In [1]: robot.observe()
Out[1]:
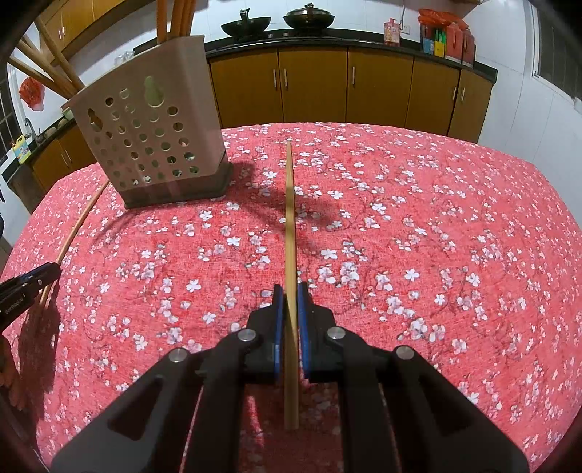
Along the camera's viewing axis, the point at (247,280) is 14.0 cm out.
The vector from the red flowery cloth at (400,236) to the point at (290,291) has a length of 9.3 cm.
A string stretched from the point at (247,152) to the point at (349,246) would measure 16.8 cm.
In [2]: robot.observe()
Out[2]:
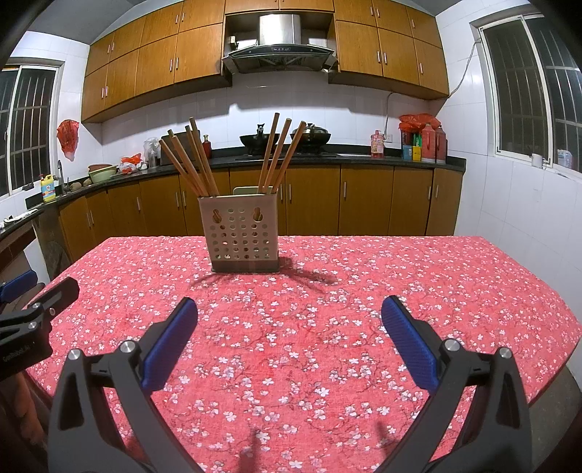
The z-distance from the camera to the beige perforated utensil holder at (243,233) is 37.6 cm.
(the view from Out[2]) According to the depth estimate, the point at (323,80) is 169.0 cm from the camera.
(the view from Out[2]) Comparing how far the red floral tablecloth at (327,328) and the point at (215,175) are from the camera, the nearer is the red floral tablecloth at (327,328).
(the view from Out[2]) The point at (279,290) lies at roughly 35.2 cm from the camera.
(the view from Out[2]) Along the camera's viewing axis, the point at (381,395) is 17.1 cm out.
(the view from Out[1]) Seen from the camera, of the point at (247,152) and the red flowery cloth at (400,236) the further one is the point at (247,152).
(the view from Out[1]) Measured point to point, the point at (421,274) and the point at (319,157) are 16.0 cm apart.
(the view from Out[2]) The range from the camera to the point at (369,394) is 17.5 cm.
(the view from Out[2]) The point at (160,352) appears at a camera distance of 6.6 cm.
